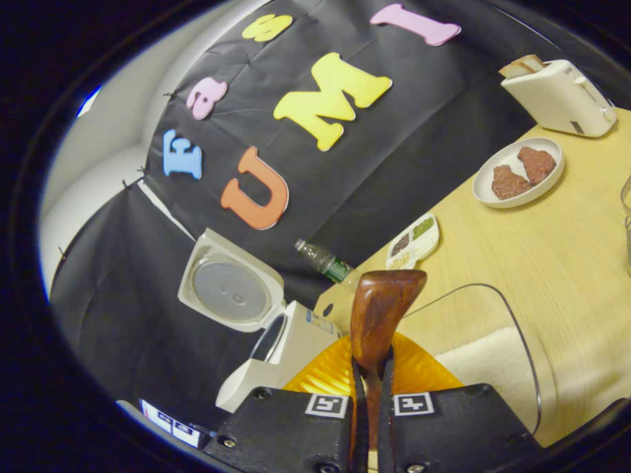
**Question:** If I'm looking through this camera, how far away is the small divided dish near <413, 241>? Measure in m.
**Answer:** Approx. 0.495 m.

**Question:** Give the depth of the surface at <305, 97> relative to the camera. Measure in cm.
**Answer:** Approx. 64.7 cm.

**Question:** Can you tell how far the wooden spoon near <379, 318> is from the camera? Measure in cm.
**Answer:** Approx. 9.0 cm.

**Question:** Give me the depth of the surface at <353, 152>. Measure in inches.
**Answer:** Approx. 27.4 in.

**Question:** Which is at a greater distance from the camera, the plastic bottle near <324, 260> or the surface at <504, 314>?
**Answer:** The plastic bottle near <324, 260>.

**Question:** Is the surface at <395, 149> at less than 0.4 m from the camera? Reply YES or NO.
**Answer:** NO.

